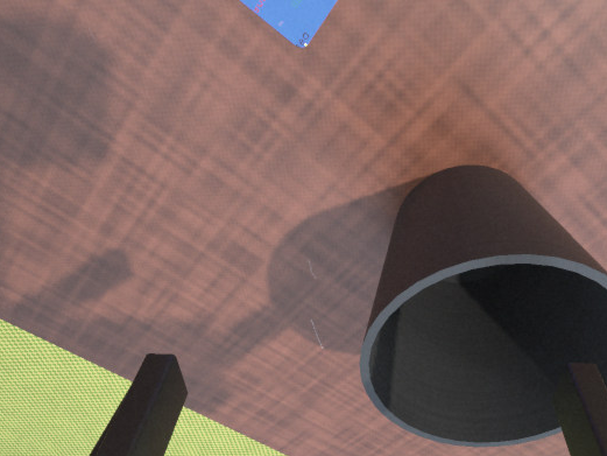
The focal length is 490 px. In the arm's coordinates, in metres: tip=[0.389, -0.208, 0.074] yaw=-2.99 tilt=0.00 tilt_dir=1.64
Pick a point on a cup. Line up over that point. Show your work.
Cup: at (491, 320)
Spot straight below the gripper: (374, 179)
Error right in the picture ~ 0.054 m
Error up in the picture ~ -0.053 m
Picture right, in the arm's axes = (cos(yaw), sin(yaw)) = (cos(-2.99), sin(-2.99)) = (-0.989, -0.151)
Picture up, in the arm's axes = (-sin(yaw), cos(yaw)) = (0.151, -0.989)
Move = error right * picture right + error up * picture up = 0.054 * (-0.989, -0.151) + (-0.053) * (0.151, -0.989) = (-0.061, 0.044) m
New position = tip + move = (0.389, -0.208) + (-0.061, 0.044) = (0.328, -0.164) m
Length of the move = sqrt((-0.061)**2 + 0.044**2) = 0.075 m
Lined up before moving (within 0.02 m)? 0.075 >= 0.02, so no
